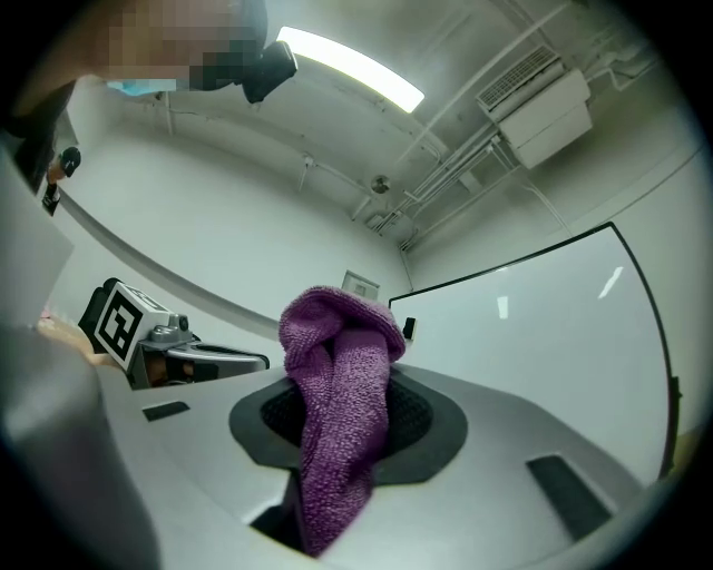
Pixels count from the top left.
Between point (465,262) and point (245,381), which is at greater depth?
Answer:
point (465,262)
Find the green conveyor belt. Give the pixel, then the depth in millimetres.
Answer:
not in frame
distance point (279,372) and point (487,232)
No need to be exact.
Answer:
2004 mm
At which pixel can you see the cloth, and how far away, in millimetres?
Answer:
(340,390), 59 mm
